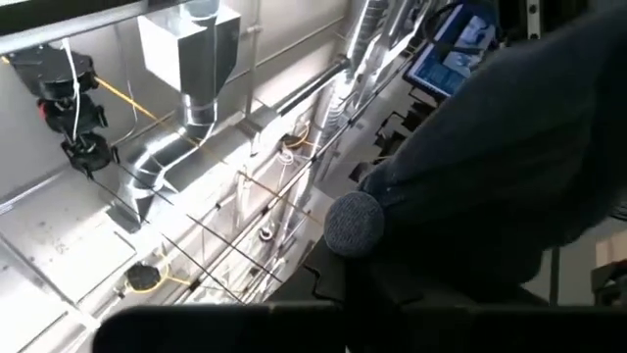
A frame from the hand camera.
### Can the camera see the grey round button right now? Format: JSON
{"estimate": true}

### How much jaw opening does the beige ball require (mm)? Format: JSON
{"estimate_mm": null}

